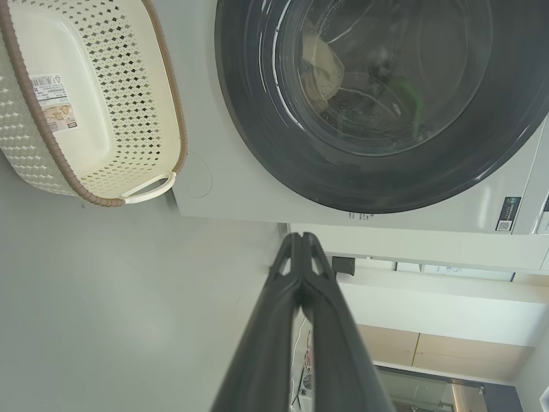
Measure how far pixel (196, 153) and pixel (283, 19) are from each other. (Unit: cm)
About 28.6 centimetres.
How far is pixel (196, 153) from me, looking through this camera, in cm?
I'd say 57.2 centimetres.
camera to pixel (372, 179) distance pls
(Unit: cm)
Estimated at 47.4 centimetres.
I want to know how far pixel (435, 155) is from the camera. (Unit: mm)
437 millimetres or so.
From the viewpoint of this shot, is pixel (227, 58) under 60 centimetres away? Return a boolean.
true
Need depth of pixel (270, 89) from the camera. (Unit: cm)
Roughly 50.5 centimetres.
